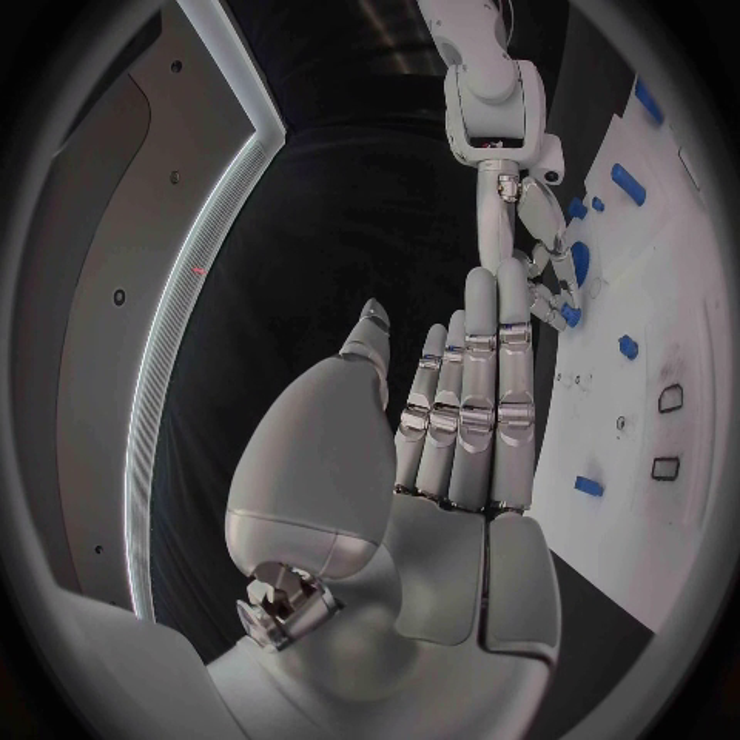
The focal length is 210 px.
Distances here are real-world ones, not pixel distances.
est. distance pixel (x=205, y=381) to pixel (x=393, y=179): 42 inches
pixel (x=443, y=201)/pixel (x=205, y=381) farther from lens: pixel (x=205, y=381)
d(pixel (x=443, y=201), pixel (x=446, y=279)): 11 inches
closest to lens, pixel (x=446, y=279) or pixel (x=261, y=343): pixel (x=446, y=279)
pixel (x=393, y=179) depth from viewpoint: 27 inches
pixel (x=410, y=270) camera depth: 25 inches
depth of pixel (x=417, y=178): 27 inches
3D distance between pixel (x=261, y=343) and pixel (x=417, y=178): 31 inches
